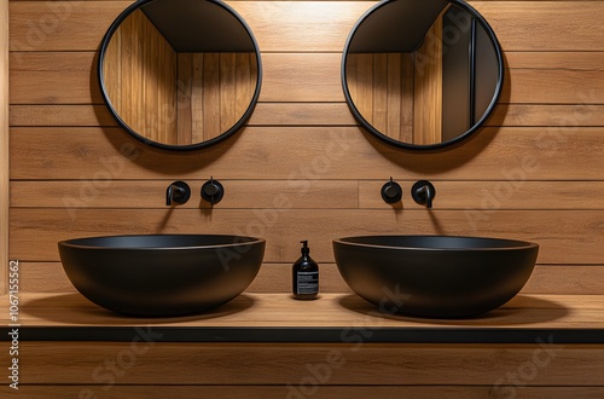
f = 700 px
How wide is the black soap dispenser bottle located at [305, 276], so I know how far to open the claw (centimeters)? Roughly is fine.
6 centimeters
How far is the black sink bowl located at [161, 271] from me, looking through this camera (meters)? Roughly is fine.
1.35 meters
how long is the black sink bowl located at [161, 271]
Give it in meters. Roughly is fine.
0.37 meters
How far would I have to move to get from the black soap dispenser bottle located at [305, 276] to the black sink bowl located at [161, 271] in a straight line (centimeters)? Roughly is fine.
37 centimeters
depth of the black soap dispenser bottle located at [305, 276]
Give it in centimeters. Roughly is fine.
160 centimeters
